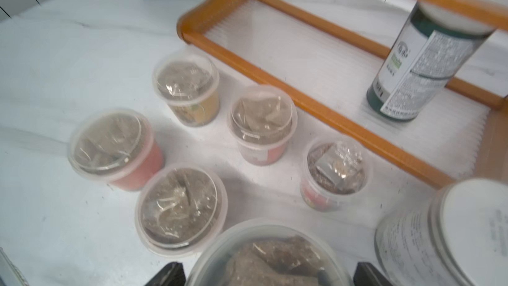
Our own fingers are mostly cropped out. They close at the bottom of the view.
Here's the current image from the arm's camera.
Prompt: Report the distance the white-lidded jar seen at <476, 249> lies ahead of the fingertips along the gripper's heading.
[A] 0.064 m [B] 0.199 m [C] 0.036 m [D] 0.113 m
Response: C

Prompt: left/right distance from the fingertips to the white-lidded jar seen at <476, 249>
[A] left 0.137 m [B] right 0.137 m
Response: B

